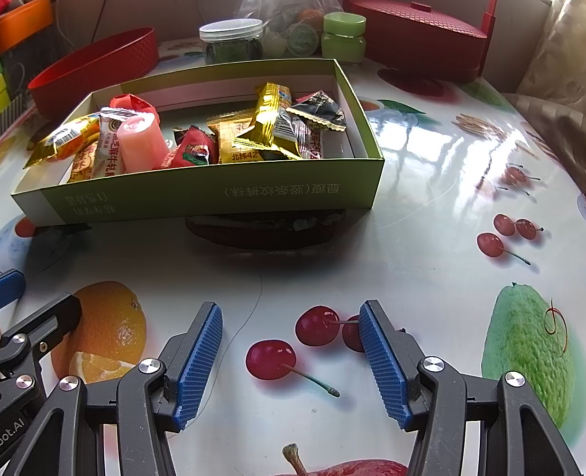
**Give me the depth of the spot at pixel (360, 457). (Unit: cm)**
The spot at pixel (360, 457) appears at a camera distance of 8.9 centimeters.

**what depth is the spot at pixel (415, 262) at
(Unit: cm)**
The z-distance from the camera to the spot at pixel (415, 262) is 14.2 centimeters.

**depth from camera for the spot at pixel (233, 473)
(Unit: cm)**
In camera coordinates, the spot at pixel (233, 473) has a depth of 8.5 centimeters.

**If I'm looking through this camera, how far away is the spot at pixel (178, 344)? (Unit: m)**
From where the picture was taken, the spot at pixel (178, 344) is about 0.086 meters away.

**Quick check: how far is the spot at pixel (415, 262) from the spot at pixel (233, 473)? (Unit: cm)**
The straight-line distance between the spot at pixel (415, 262) and the spot at pixel (233, 473) is 13.0 centimeters.

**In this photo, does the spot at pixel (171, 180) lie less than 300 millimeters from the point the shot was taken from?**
yep

